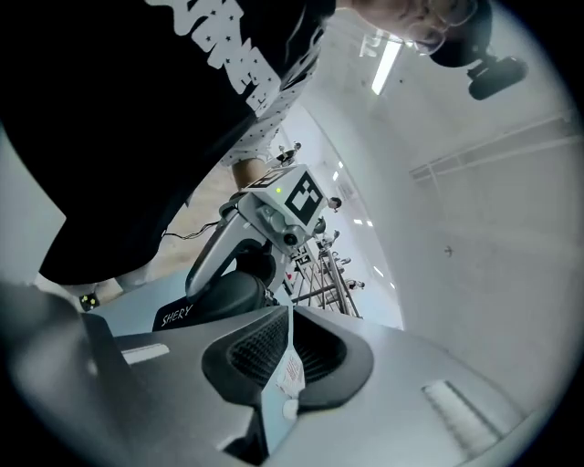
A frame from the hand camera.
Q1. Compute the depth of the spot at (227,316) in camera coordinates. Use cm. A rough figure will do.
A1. It's roughly 10 cm from the lens.

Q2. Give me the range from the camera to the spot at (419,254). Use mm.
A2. Estimated at 2646 mm.

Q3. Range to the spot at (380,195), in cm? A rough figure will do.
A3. I'd estimate 281 cm.

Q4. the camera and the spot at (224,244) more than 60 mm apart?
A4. Yes

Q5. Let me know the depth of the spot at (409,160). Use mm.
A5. Maybe 2250 mm.

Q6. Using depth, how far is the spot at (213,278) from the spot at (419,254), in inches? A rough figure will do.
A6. Approximately 161 in.

